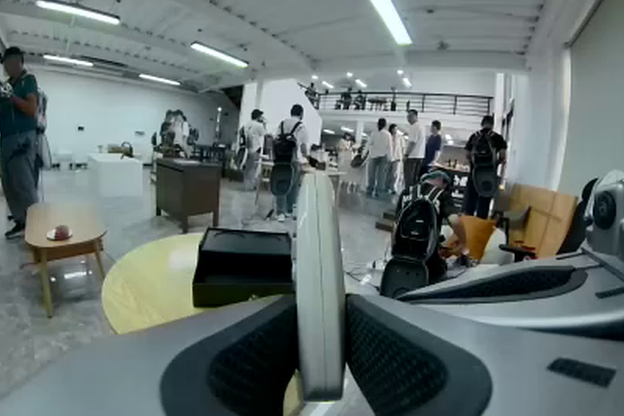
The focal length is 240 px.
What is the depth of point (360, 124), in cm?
481.0
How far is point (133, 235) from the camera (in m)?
2.111
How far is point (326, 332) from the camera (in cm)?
9.5
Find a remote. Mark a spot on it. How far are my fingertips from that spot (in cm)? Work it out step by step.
Where the fingertips would meet: at (335, 293), depth ≈ 11.0 cm
Remote: at (318, 282), depth ≈ 10.2 cm
Ahead = object depth - fingertip depth = 10.2 - 11.0 = -0.8 cm
Right of the fingertips ≈ -0.8 cm
Down from the fingertips ≈ -0.9 cm
Distance = √(ahead² + right² + down²) = √((-0.8)² + (-0.8)² + (-0.9)²) = 1.4 cm
